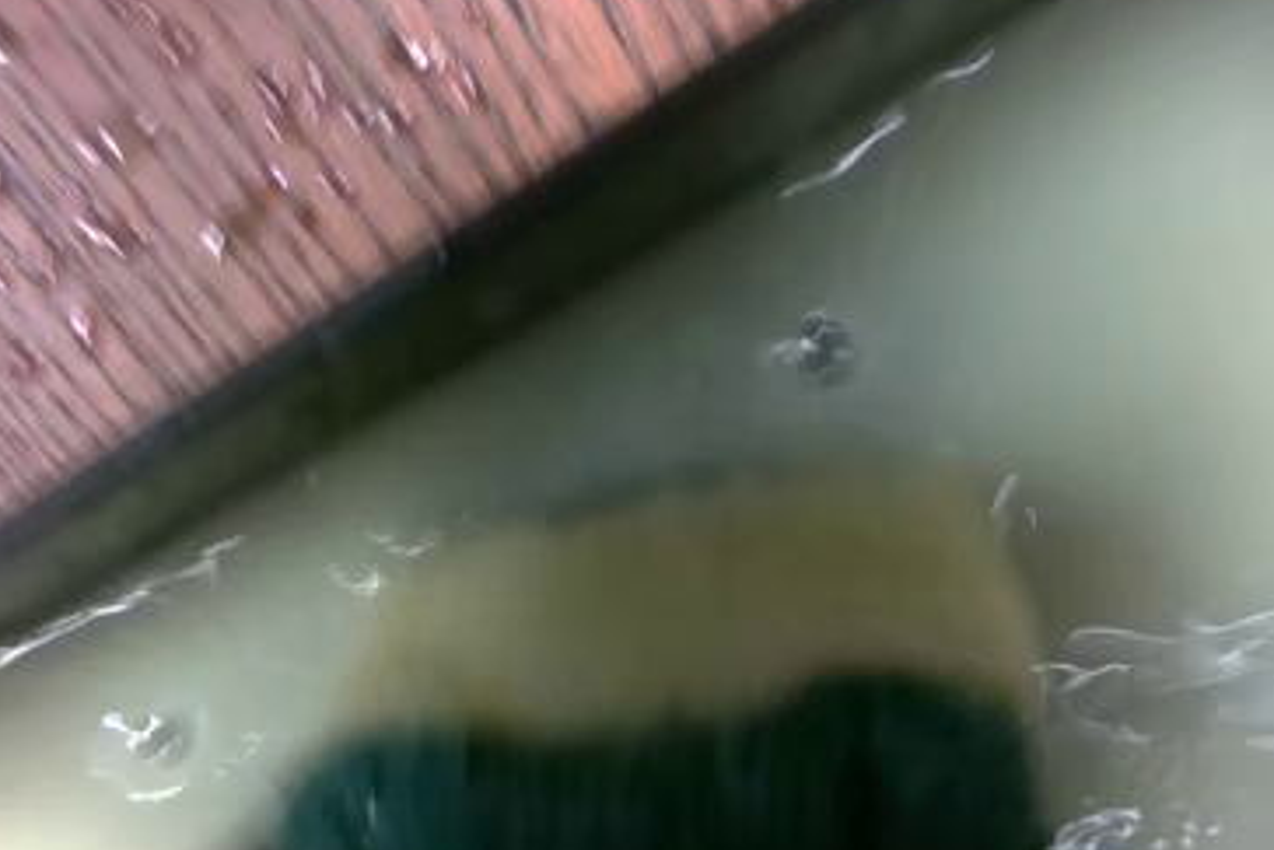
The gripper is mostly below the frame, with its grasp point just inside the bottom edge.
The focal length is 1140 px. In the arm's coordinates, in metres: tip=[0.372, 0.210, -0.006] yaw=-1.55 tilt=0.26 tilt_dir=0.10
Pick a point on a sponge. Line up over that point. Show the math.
Sponge: pixel (663, 816)
Where the gripper would land: (649, 814)
Gap right in the image ≈ 0.001 m
Gap up in the image ≈ 0.010 m
Image right, in the arm's axes = (cos(yaw), sin(yaw)) = (cos(-1.55), sin(-1.55)) = (0.021, -1.000)
Image up, in the arm's axes = (-sin(yaw), cos(yaw)) = (1.000, 0.021)
Move = gap right × image right + gap up × image up = 0.001 × (0.021, -1.000) + 0.010 × (1.000, 0.021) = (0.010, -0.001) m
Goal = tip + move = (0.372, 0.210) + (0.010, -0.001) = (0.382, 0.209) m
Length of the move = √(0.010² + (-0.001)²) = 0.010 m
Lined up to begin with (within 0.02 m)? 0.010 < 0.02, so yes
